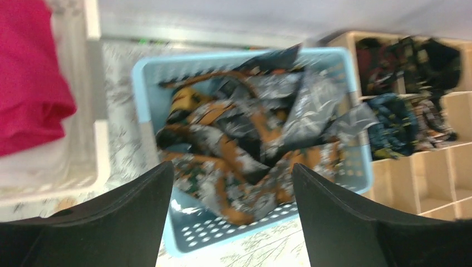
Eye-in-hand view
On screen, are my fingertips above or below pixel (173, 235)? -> The fingertips appear above pixel (173, 235) in the photo.
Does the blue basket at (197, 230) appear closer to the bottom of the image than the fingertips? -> Yes.
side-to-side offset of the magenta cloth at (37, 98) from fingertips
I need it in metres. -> I'd say 0.185 metres to the left.
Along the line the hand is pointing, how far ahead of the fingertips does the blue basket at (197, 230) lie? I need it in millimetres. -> Looks like 19 millimetres.
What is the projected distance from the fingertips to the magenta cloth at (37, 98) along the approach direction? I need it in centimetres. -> Close to 8.7 centimetres.
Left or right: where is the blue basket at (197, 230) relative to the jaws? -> Easy: left.
